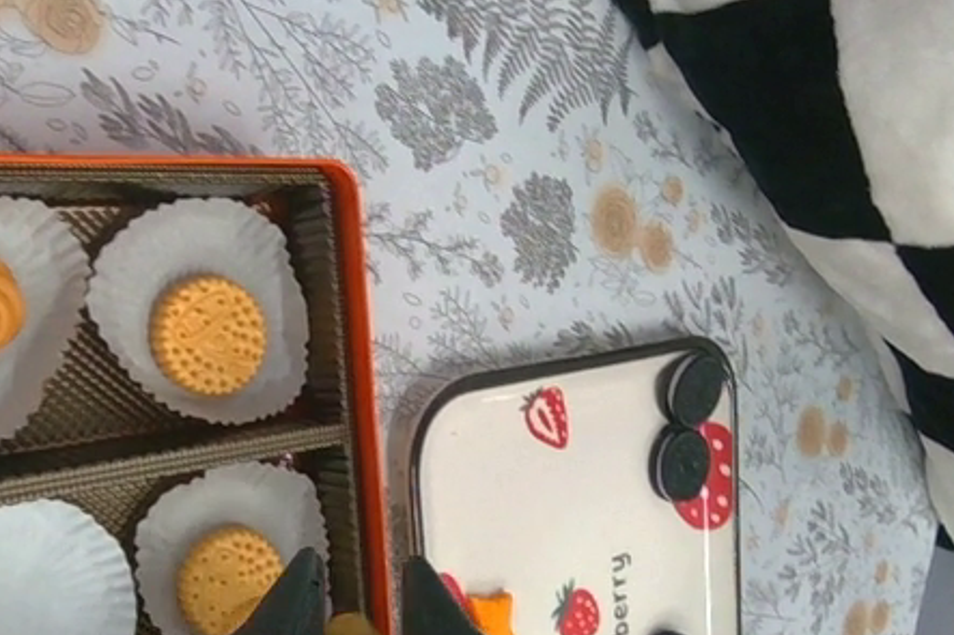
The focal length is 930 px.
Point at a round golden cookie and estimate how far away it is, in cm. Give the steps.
Position in the image: (205, 336)
Edge pixels: (207, 276), (207, 394)
Size in pixels = 394 − 276 = 118 px
Actual size ≈ 4.7 cm
Depth = focal length × actual size ÷ size in pixels = 930 × 4.7 ÷ 118 = 37.0 cm
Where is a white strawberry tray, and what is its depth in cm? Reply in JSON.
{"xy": [548, 526], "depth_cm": 51.8}
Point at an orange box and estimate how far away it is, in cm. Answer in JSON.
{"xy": [104, 448], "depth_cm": 35.4}
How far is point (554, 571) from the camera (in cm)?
52.4
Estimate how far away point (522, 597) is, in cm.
51.2
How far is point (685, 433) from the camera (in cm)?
56.5
